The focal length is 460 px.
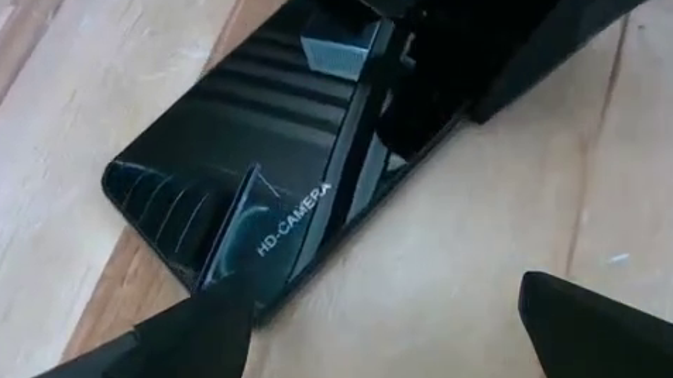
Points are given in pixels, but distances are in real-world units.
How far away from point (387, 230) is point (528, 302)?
0.080 metres

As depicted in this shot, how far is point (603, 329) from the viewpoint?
0.245 feet

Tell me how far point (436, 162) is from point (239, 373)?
0.401 feet

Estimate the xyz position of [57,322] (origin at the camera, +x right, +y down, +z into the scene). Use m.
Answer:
(-0.113, 0.054, 0.184)

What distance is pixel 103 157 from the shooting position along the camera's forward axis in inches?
8.36

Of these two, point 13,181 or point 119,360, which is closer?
point 119,360

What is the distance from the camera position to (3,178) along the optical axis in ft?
0.694

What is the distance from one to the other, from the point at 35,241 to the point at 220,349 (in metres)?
0.158

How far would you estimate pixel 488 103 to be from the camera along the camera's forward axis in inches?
6.73

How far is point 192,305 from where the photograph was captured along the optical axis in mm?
84

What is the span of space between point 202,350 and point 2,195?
185 mm

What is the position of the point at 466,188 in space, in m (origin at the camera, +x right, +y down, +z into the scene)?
(0.052, 0.000, 0.182)

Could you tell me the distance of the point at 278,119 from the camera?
18.3 cm

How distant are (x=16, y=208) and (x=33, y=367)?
7.2cm

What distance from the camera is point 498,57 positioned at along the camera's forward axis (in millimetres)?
178

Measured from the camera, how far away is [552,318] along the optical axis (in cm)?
9.1

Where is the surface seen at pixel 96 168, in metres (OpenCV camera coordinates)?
(-0.108, -0.009, 0.211)

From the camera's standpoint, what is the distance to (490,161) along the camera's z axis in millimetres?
185

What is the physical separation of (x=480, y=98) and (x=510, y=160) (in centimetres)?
2.9
